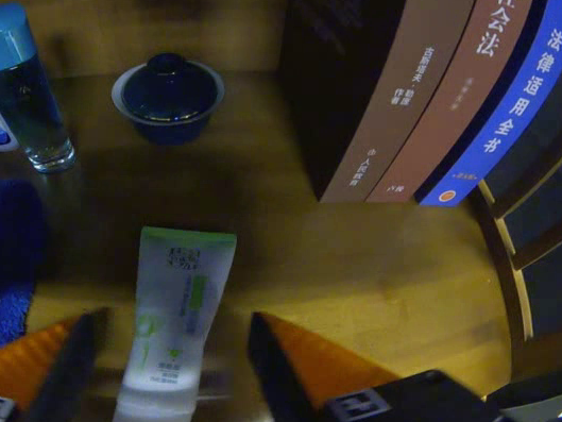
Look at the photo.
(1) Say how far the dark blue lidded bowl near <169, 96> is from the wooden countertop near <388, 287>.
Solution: around 19.6 cm
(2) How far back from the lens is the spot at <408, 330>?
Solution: around 19.9 cm
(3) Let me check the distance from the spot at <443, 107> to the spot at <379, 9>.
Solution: around 6.7 cm
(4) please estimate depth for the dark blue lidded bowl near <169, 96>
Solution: around 19.7 cm
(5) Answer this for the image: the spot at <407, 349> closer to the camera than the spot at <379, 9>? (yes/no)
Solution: no
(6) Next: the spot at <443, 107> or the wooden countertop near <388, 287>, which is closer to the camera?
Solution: the spot at <443, 107>
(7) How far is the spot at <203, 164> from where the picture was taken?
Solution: around 23.9 cm
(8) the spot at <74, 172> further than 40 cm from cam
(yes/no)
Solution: no
